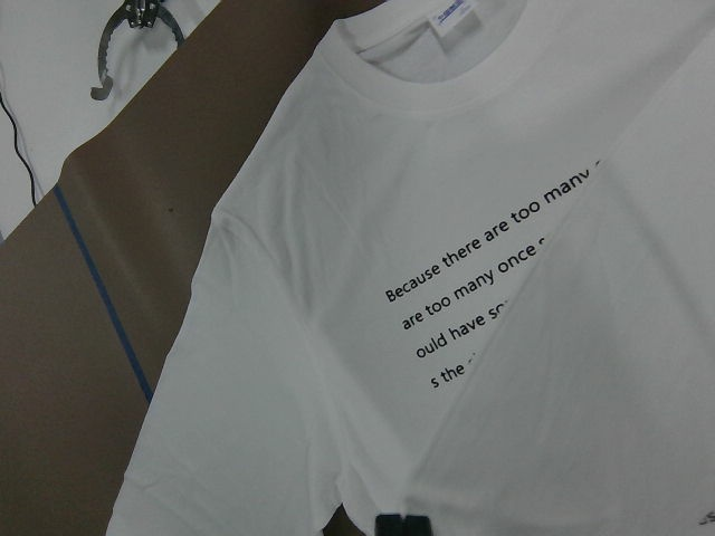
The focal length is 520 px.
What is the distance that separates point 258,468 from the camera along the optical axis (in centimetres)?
43.4

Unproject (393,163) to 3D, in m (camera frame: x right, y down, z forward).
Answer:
(0.025, -0.075, 0.374)

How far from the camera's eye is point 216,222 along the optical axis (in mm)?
448

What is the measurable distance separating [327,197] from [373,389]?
0.150 meters

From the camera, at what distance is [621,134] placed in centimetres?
30.6

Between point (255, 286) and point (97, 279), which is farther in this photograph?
point (97, 279)

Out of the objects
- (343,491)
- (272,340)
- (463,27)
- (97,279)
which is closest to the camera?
(463,27)

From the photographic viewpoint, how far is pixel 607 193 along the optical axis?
298 mm

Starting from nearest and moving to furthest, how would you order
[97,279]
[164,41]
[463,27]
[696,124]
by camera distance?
[696,124]
[463,27]
[97,279]
[164,41]

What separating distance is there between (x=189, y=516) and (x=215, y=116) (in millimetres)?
359

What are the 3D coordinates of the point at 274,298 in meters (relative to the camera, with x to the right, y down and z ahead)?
(-0.069, 0.026, 0.422)

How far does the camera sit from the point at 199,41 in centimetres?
45.1

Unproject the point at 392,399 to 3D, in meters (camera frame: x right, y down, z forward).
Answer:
(0.025, 0.097, 0.378)

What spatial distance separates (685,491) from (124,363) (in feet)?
1.516

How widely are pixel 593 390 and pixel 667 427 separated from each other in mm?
43

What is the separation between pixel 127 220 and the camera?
1.621ft

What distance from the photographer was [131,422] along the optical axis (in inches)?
19.69

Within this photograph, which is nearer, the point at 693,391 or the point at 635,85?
the point at 693,391

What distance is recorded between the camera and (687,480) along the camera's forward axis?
0.873ft

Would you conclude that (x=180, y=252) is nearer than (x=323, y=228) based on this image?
No

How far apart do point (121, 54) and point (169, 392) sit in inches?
16.70

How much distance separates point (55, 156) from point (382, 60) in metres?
0.531

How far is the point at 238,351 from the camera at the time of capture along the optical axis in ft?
1.445
